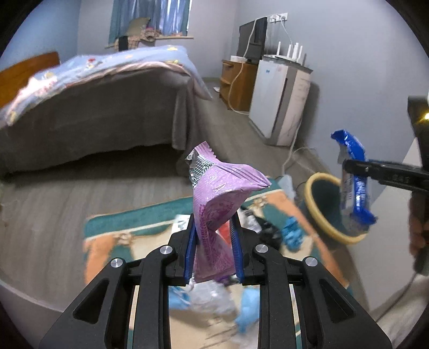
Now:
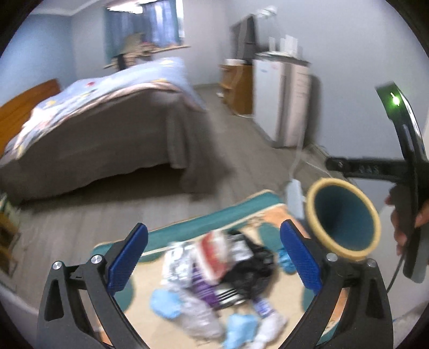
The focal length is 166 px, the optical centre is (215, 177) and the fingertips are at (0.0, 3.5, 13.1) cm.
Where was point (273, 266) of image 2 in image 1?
[280, 241]
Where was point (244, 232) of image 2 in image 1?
[251, 209]
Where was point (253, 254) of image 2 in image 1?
[262, 229]
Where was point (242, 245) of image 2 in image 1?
[252, 220]
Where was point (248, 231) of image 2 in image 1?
[254, 209]
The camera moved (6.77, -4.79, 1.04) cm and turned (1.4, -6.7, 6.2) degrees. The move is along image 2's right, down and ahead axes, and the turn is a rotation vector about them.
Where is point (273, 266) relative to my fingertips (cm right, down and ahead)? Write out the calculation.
Match in image 1: (280, 241)
Lens distortion: large, but it mostly cancels out here
Corrected for the turn = (280, 241) rotated by (-1.4, 6.7, -6.2) degrees = (312, 241)
Shift in x = 312 − 273 = 39 px
Pixels from centre = 312 − 215 = 97 px
Depth = (focal length × move right − pixels from centre × move ahead) ÷ shift = (166 × 6.77 − 97 × 1.04) ÷ 39 = (1123.82 − 100.88) ÷ 39 = 1022.94 ÷ 39 = 26.2 cm
Right of the camera ≈ 10.8 cm
Down from the camera ≈ 16.5 cm
From the fingertips = (right, down, depth) − fingertips = (10.8, 16.5, 26.2) − (0.0, 3.5, 13.1) = (10.8, 13.0, 13.1) cm
Would closing now pinch that exact spot? no
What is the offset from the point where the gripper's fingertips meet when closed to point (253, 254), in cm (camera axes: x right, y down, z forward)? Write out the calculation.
Match in image 1: (262, 229)
Lens distortion: small
Corrected for the turn = (262, 229) rotated by (-1.4, 6.7, -6.2) degrees = (290, 229)
Shift in x = 290 − 253 = 37 px
Pixels from centre = 290 − 215 = 75 px
Depth = (focal length × move right − pixels from centre × move ahead) ÷ shift = (166 × 6.77 − 75 × 1.04) ÷ 37 = (1123.82 − 78) ÷ 37 = 1045.82 ÷ 37 = 28.3 cm
Right of the camera ≈ 7.4 cm
Down from the camera ≈ 14.6 cm
From the fingertips = (right, down, depth) − fingertips = (7.4, 14.6, 28.3) − (0.0, 3.5, 13.1) = (7.4, 11.1, 15.2) cm
Would closing now pinch that exact spot? no
